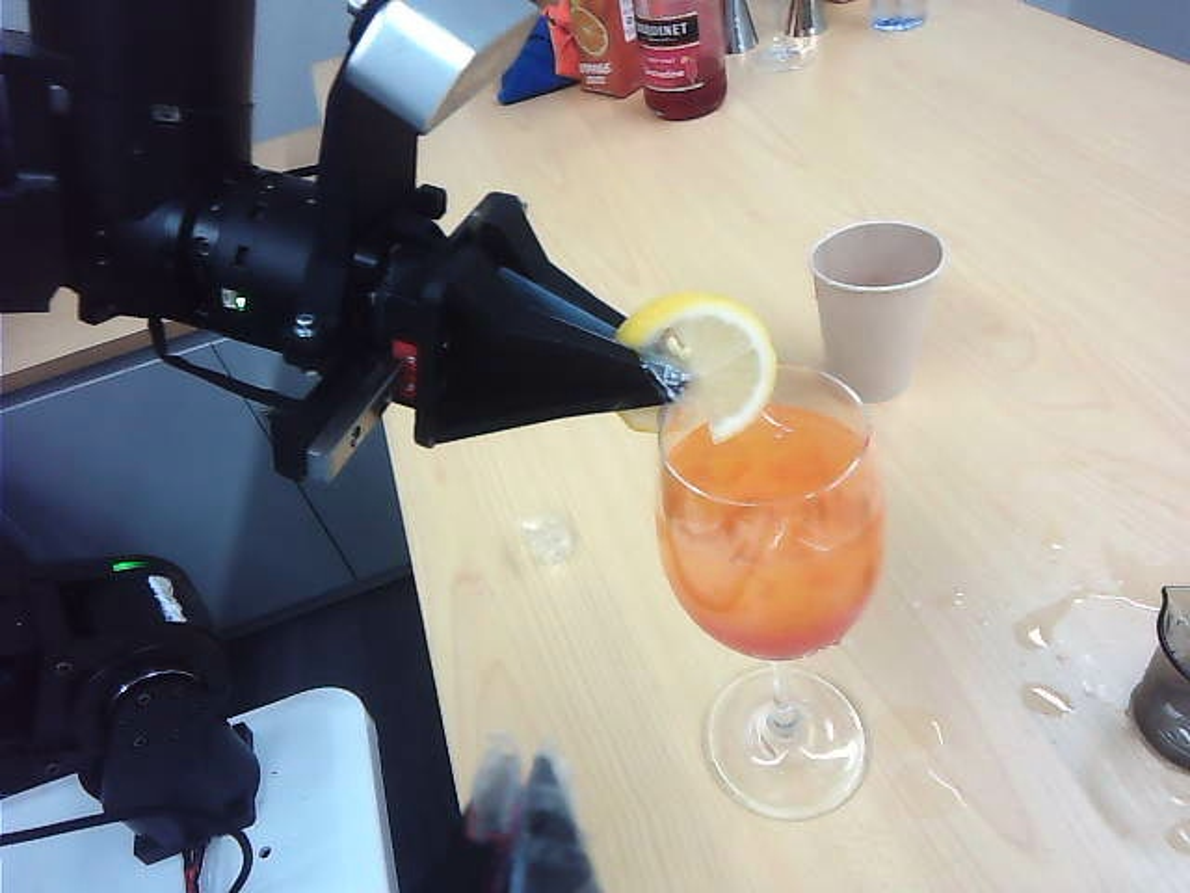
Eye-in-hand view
How long is the paper cup at (874, 268) please in m? Answer: approximately 0.110 m
In the real world, how wide is the paper cup at (874, 268) in m? Answer: approximately 0.059 m
I'm wondering how far the yellow lemon slice at (713, 335) is from the paper cup at (874, 268). Use m. Answer: approximately 0.313 m
Which of these is closer to the viewer: the paper cup at (874, 268) or the yellow lemon slice at (713, 335)? Answer: the yellow lemon slice
